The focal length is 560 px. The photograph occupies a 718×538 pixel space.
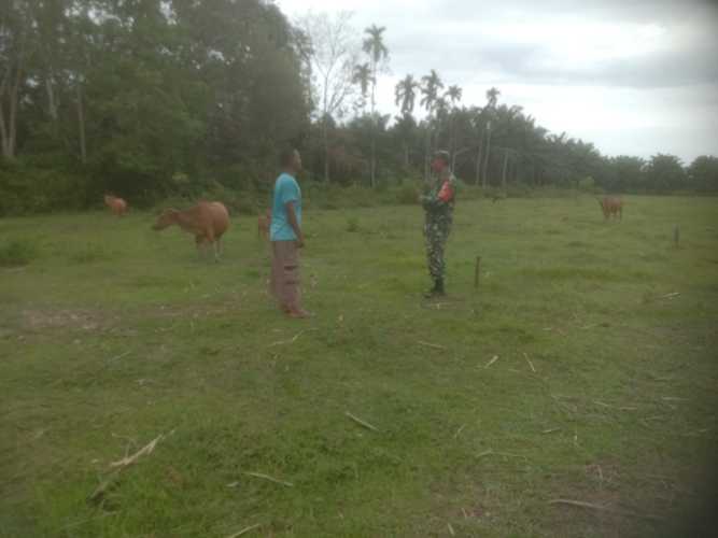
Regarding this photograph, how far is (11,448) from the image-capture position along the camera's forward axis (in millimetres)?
3281

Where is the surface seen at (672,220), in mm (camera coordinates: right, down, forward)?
(8489, -1327, 15305)

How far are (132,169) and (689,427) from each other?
20808mm

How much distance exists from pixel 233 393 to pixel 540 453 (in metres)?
2.11

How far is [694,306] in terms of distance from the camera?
662 centimetres

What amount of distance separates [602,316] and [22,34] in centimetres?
2328

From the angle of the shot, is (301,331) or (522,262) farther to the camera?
(522,262)

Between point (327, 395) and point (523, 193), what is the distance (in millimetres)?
36013

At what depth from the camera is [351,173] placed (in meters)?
34.5

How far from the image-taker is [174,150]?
2192 cm

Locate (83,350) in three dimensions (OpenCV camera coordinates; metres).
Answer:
(-2.43, 0.72, 4.98)

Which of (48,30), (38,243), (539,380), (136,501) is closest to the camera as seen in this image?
(136,501)

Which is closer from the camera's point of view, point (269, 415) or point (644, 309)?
point (269, 415)

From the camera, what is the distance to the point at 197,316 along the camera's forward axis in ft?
20.1

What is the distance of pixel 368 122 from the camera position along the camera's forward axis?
38.6 m

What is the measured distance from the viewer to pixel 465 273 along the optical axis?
8711 millimetres

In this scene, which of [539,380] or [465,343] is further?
[465,343]

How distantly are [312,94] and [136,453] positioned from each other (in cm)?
3058

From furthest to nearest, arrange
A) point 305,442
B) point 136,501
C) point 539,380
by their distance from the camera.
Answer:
point 539,380 → point 305,442 → point 136,501

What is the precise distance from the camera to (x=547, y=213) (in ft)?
70.6

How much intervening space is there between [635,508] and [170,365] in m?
3.46

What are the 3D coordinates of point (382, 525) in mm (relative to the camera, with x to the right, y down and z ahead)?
(110, 1198, 2635)

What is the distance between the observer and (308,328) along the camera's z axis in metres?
5.55
